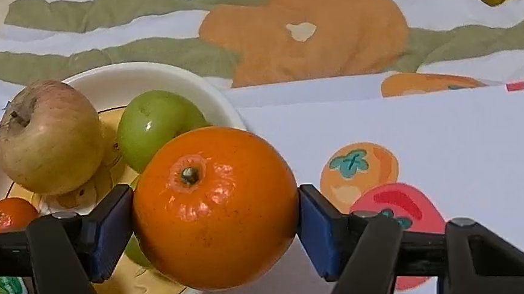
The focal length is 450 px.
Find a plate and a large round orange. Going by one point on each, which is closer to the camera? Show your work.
Plate: at (135, 288), depth ~ 23.0 cm
Large round orange: at (215, 199), depth ~ 11.9 cm
Comparison: 11.9 < 23.0
Closer to the camera: large round orange
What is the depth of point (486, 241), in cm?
7.8
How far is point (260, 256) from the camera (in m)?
0.119
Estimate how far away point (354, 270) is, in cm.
7.2
